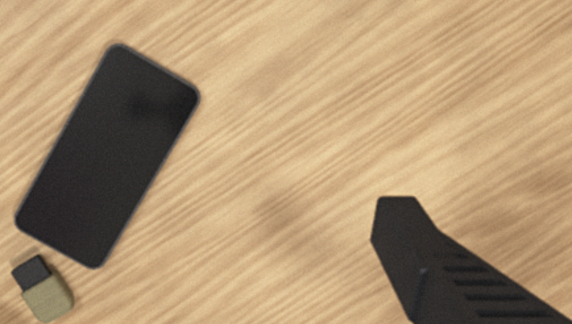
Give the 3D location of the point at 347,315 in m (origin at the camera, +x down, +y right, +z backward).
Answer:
(0.112, 0.041, -0.407)

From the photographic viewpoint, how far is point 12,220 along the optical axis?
350 mm

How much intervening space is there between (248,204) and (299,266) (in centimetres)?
6.0

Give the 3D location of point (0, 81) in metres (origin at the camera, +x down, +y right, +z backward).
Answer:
(-0.055, -0.194, -0.331)

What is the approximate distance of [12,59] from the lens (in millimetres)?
330

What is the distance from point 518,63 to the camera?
392mm

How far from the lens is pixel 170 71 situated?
1.129ft

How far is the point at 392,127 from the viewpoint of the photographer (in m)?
0.385

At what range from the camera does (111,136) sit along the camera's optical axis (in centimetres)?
34.4

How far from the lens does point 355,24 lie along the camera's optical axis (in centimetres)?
36.7

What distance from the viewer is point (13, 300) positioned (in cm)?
36.1
